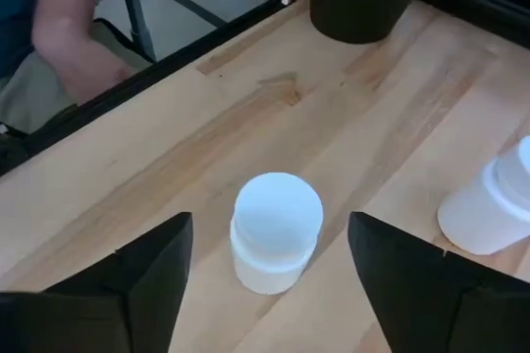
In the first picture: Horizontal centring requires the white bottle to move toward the left.
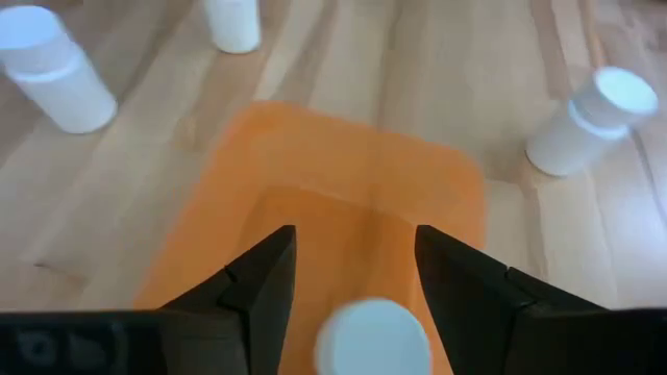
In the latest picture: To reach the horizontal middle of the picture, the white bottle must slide right.
